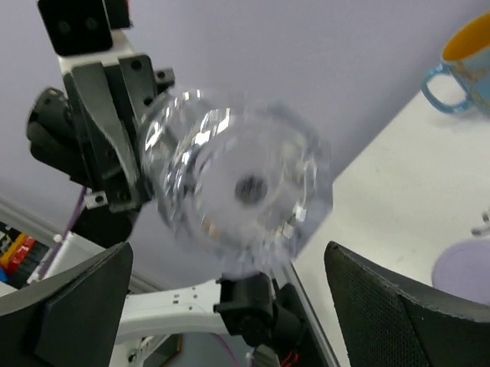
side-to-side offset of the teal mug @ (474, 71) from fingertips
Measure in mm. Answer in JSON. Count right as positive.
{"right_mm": 301}
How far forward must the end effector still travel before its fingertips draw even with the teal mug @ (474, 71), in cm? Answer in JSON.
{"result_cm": 29.9}
